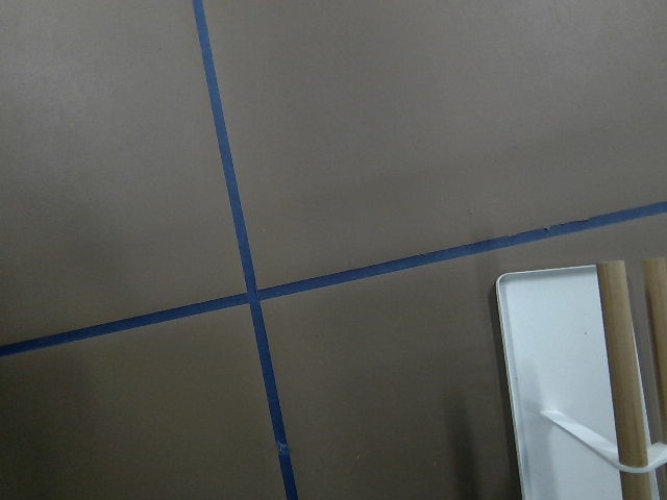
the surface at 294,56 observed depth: 45.7cm.
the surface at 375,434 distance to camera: 41.5cm.
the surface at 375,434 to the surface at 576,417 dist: 16.9cm.
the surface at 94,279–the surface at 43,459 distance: 16.6cm.
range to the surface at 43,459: 43.2cm.
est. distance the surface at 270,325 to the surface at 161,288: 10.7cm.
